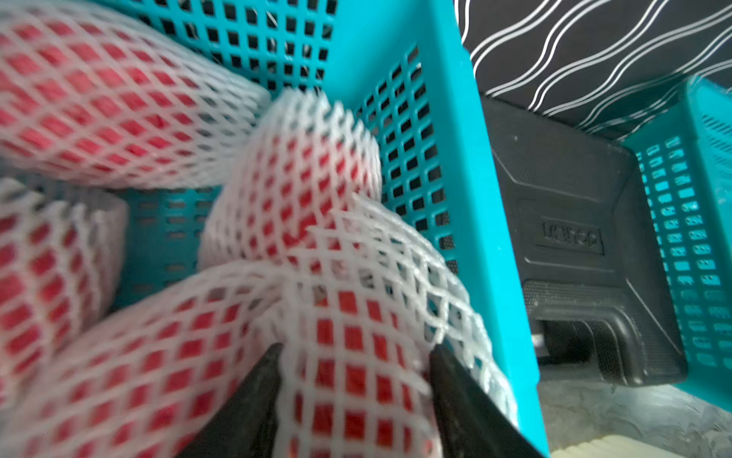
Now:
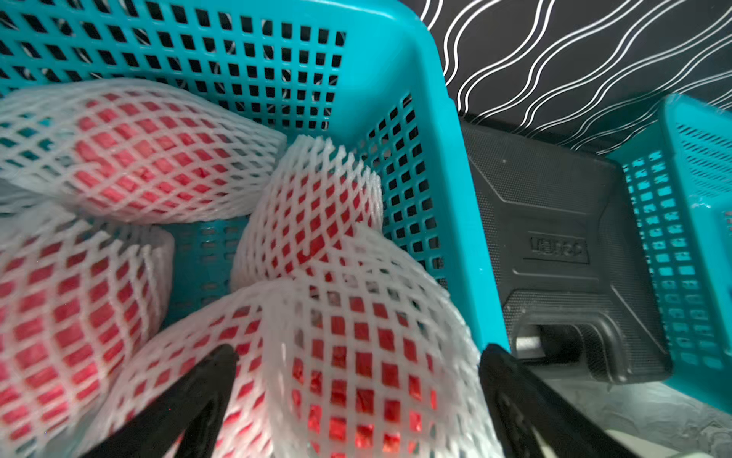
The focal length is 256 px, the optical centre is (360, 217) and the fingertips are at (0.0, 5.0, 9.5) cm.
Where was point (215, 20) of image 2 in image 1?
out of view
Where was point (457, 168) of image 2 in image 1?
[472, 130]
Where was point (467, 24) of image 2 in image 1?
out of view
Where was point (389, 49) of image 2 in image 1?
out of view
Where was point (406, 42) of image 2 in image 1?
out of view
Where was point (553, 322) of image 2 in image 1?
[564, 317]
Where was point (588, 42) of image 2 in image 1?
[612, 7]
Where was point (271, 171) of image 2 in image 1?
[249, 129]
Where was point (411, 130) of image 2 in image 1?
[417, 89]
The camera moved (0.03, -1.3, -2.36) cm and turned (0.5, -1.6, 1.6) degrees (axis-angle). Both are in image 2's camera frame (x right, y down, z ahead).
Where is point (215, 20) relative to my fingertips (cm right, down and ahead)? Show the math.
Match in image 1: out of view, so can't triangulate
Depth by eye ≈ 13.2 cm
Right of the camera ≈ -7.5 cm
Down from the camera ≈ -9.5 cm
From the fingertips = (right, down, depth) − fingertips = (-7.5, -9.5, 13.2) − (0.0, 5.0, 9.5) = (-7.5, -14.5, 3.7) cm
If I closed now, would that point be between the fingertips? no
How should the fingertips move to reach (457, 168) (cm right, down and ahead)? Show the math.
Match in image 1: (472, 130)
Lens distortion: small
Corrected for the turn = (472, 130) rotated by (-0.5, 1.6, -1.6) degrees = (478, 128)
Disparity in y = 128 − 168 = -40 px
Pixels from centre = 128 − 217 = -89 px
Depth = (focal length × move down − pixels from centre × move ahead) ÷ disparity = (256 × (-1.3) − (-89) × (-2.36)) ÷ (-40) = (-332.8 − 210.04) ÷ (-40) = -542.84 ÷ (-40) = 13.6 cm
Right of the camera ≈ 5.1 cm
Down from the camera ≈ -2.4 cm
From the fingertips = (right, down, depth) − fingertips = (5.1, -2.4, 13.6) − (0.0, 5.0, 9.5) = (5.1, -7.4, 4.1) cm
If I closed now, would that point be between the fingertips? no
